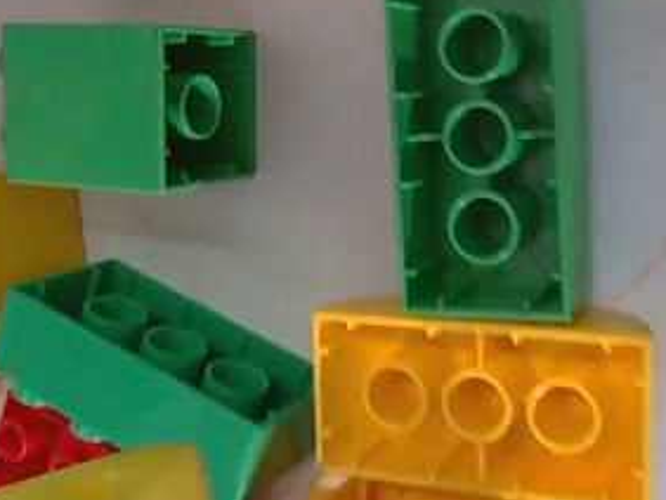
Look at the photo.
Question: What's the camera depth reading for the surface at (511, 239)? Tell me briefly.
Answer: Its depth is about 16.0 centimetres.

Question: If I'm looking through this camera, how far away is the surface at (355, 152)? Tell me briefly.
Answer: The camera is 19.5 centimetres from the surface at (355, 152).

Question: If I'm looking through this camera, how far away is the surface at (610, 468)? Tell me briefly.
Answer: That's 16.0 centimetres.

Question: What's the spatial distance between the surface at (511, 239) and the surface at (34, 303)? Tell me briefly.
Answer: Approximately 10.0 centimetres.

